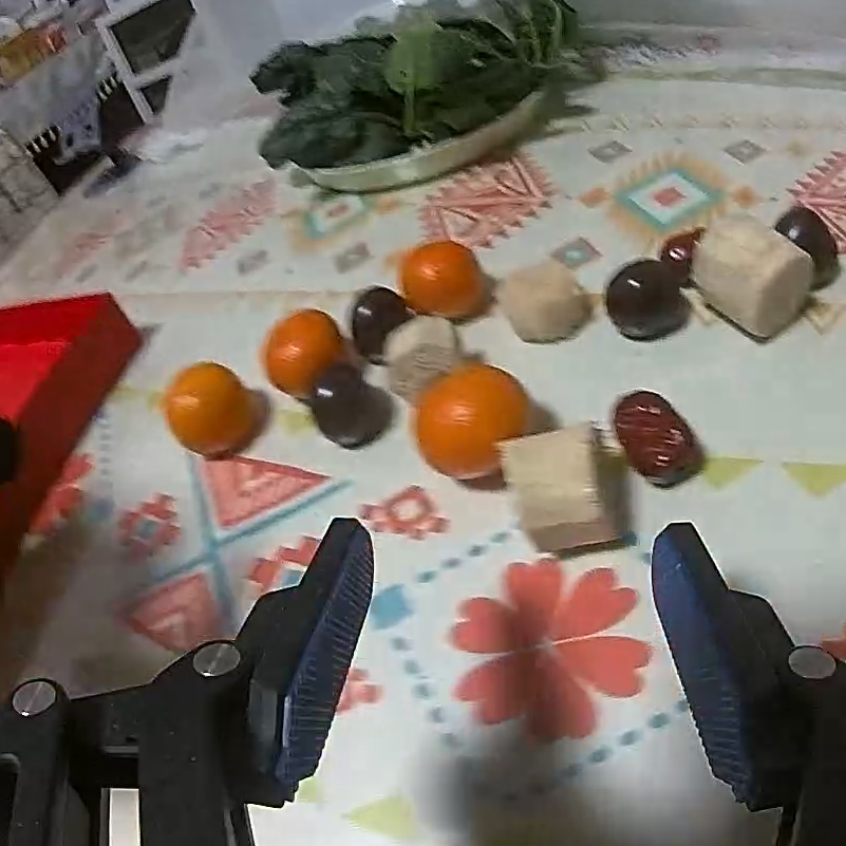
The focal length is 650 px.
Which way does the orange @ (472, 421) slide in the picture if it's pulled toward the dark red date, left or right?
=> right
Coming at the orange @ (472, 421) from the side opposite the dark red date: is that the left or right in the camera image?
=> left
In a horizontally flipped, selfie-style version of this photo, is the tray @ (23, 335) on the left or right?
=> right
